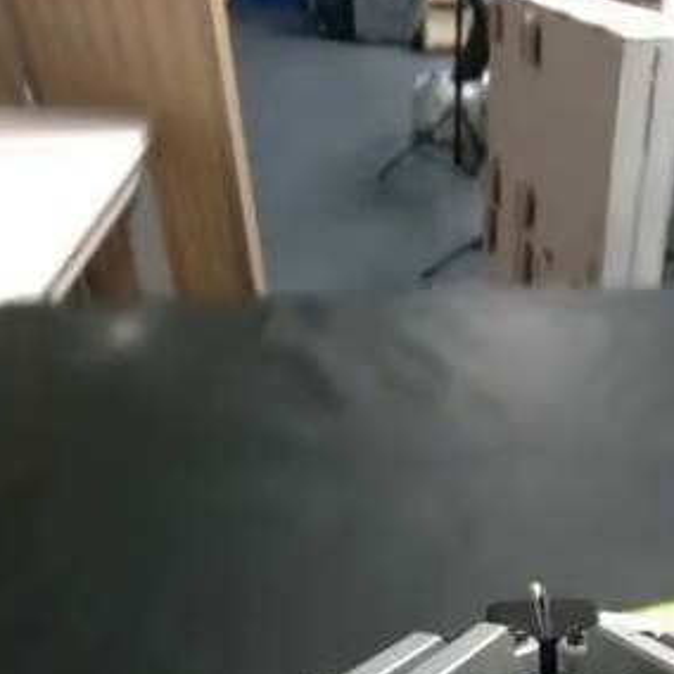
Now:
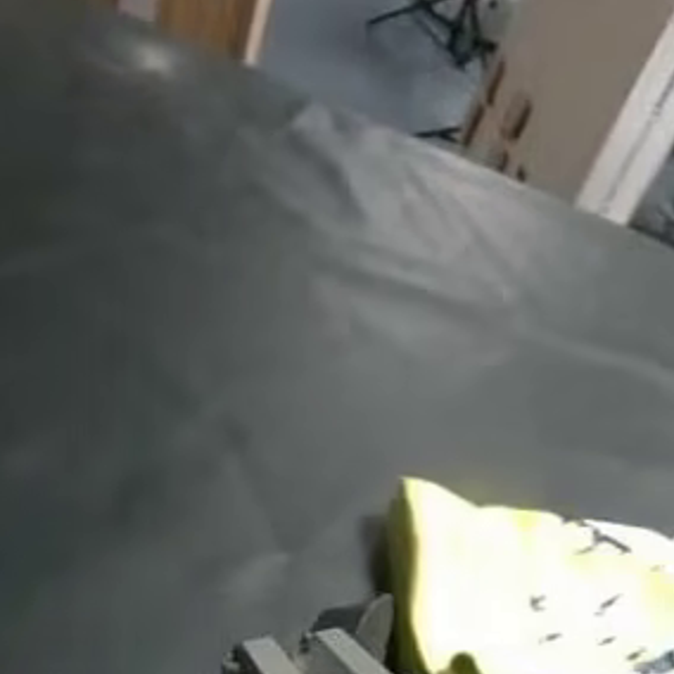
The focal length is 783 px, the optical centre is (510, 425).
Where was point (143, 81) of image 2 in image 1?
[116, 358]
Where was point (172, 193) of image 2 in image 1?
[155, 458]
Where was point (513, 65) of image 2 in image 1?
[505, 162]
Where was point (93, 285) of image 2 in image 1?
[89, 586]
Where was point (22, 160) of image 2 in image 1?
[13, 486]
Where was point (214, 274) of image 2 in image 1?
[206, 524]
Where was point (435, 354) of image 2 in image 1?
[445, 516]
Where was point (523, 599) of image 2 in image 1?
out of view
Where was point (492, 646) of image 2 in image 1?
out of view
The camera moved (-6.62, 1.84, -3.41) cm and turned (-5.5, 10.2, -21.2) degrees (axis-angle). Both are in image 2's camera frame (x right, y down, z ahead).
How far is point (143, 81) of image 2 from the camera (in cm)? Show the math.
Match in image 1: (116, 358)
Lens distortion: small
Without the rotation = (116, 358) rotated by (5.5, -10.2, 21.2) degrees = (-11, 85)
Shift in x = -11 − 143 = -154 px
Pixels from centre = -11 − 510 = -521 px
Depth = (focal length × move right − pixels from centre × move ahead) / shift = (783 × (-6.62) − (-521) × (-3.41)) / (-154) = (-5183.46 − 1776.61) / (-154) = -6960.07 / (-154) = 45.2 cm
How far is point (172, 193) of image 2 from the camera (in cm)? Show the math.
Match in image 1: (155, 458)
Lens distortion: small
Without the rotation = (155, 458) rotated by (5.5, -10.2, 21.2) degrees = (-2, 210)
Shift in x = -2 − 172 = -174 px
Pixels from centre = -2 − 510 = -512 px
Depth = (focal length × move right − pixels from centre × move ahead) / shift = (783 × (-6.62) − (-512) × (-3.41)) / (-174) = (-5183.46 − 1745.92) / (-174) = -6929.38 / (-174) = 39.8 cm
